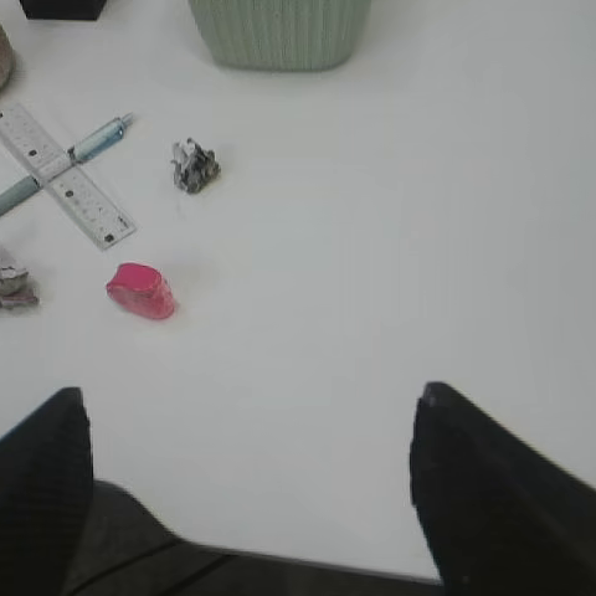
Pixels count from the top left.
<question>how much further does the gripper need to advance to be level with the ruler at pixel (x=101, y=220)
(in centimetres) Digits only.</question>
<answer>31.3</answer>
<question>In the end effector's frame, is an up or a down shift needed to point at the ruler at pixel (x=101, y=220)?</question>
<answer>down</answer>
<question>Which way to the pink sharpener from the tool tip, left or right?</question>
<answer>left</answer>
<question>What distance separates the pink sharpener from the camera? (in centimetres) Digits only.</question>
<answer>35.8</answer>
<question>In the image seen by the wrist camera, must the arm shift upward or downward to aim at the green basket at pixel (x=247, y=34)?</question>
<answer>up</answer>
